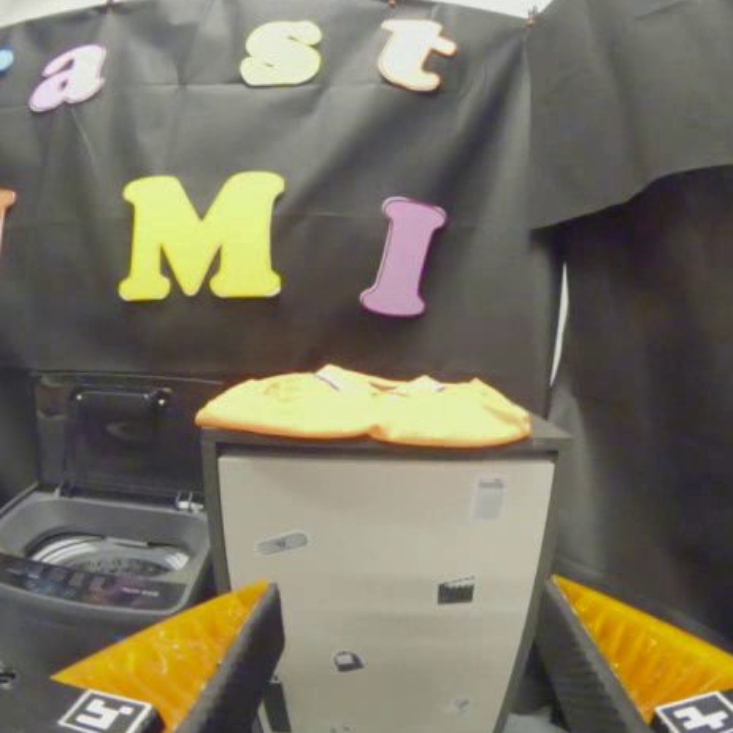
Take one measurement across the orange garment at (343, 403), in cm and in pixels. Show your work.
Physical span ≈ 34.3 cm
Opposite edges: (217, 395), (528, 415)
Span in pixels = √((528 - 217)² + (415 - 395)²) = 312 px
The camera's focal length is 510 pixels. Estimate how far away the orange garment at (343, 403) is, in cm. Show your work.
Distance = focal length × physical span / span in pixels = 510 × 34.3 / 312 = 56.1 cm
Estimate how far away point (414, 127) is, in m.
1.018
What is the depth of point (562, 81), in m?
0.861
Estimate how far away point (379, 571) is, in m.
0.501
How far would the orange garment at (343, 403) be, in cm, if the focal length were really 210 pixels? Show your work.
Distance = focal length × physical span / span in pixels = 210 × 34.3 / 312 = 23.1 cm
